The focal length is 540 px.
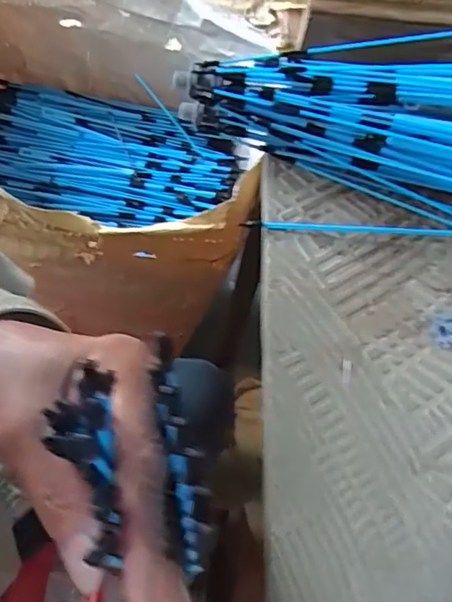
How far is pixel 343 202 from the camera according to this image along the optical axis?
418mm

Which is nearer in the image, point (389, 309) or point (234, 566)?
point (389, 309)

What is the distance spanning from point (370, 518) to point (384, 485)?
2.0cm

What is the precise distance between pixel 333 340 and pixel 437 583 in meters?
0.142

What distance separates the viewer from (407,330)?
380 mm

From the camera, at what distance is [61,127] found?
0.643 metres

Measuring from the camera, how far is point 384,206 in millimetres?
419

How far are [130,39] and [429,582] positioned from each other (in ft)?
2.108

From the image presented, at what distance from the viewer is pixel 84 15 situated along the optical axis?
635 mm

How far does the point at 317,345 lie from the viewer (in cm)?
36.5

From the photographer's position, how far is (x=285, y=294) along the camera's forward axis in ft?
1.247

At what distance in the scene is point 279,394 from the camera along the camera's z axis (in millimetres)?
348

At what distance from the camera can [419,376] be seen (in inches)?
14.42

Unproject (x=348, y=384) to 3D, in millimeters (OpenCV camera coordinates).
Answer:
(76, 51, 358)

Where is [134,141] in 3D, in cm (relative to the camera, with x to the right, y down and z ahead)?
(-12.1, -21.1, 68.0)

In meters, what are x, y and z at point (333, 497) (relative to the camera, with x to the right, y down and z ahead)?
(0.060, 0.110, 0.327)

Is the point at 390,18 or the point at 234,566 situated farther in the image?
the point at 234,566

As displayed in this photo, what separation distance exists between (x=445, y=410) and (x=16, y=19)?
636 mm

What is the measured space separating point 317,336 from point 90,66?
548 mm

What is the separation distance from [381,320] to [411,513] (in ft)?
0.391
